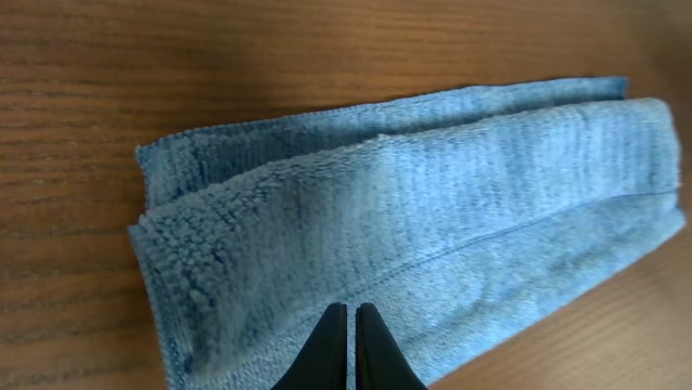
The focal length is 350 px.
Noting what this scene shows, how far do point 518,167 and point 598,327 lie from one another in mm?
117

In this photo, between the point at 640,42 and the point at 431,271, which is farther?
the point at 640,42

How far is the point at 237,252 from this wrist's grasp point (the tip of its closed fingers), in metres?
0.038

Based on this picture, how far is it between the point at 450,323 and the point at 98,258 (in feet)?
0.453

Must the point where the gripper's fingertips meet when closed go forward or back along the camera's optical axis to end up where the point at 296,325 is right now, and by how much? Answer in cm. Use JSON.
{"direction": "forward", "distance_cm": 3.3}

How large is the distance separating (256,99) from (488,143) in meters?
0.113

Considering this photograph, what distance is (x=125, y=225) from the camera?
0.407ft

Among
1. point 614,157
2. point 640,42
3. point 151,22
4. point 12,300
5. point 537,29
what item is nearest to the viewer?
point 12,300

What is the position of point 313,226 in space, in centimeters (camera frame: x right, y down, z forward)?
(-1.3, 1.1, 12.7)

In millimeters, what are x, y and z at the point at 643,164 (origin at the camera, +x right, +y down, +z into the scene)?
(181, -19, 213)

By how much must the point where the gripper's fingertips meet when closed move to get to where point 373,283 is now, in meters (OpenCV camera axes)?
(0.011, 0.002, 0.049)

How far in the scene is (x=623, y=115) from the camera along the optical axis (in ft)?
0.677

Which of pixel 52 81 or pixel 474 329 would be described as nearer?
pixel 52 81

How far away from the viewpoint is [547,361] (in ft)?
0.624

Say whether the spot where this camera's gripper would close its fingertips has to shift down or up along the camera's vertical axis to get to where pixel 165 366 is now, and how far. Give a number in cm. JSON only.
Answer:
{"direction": "down", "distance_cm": 1.9}

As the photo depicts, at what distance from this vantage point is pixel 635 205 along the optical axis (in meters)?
0.216

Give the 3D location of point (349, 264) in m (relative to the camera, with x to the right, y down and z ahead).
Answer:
(0.000, 0.027, 0.138)

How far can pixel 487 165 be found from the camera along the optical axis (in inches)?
6.85

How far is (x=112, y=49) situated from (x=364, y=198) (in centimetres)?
11.3

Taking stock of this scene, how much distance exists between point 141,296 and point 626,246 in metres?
0.252

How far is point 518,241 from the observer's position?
181 mm

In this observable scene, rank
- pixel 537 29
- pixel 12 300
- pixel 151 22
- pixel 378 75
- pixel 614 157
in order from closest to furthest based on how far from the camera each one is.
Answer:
pixel 12 300 → pixel 151 22 → pixel 378 75 → pixel 614 157 → pixel 537 29

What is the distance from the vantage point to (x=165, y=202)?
119 mm

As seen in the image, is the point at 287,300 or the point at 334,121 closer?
the point at 287,300

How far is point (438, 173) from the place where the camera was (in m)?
0.159

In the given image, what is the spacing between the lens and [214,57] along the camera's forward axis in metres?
0.148

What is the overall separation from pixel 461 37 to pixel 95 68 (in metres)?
0.186
